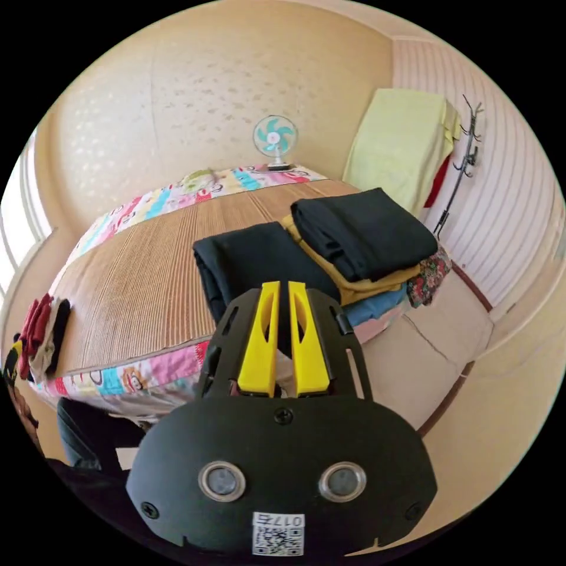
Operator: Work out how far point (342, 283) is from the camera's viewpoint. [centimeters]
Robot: Point (342, 283) lies at roughly 32.4 cm from the camera.
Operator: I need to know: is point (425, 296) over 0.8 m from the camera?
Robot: no
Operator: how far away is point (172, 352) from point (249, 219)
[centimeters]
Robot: The actual distance between point (249, 219) and point (172, 352) is close to 56.6 cm.
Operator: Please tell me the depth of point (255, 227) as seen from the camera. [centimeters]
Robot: The estimated depth of point (255, 227) from the camera is 42.0 cm.
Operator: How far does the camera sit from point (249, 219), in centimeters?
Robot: The depth of point (249, 219) is 65.4 cm.
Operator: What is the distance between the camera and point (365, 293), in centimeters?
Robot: Relative to the camera, point (365, 293) sits at a depth of 33.8 cm.
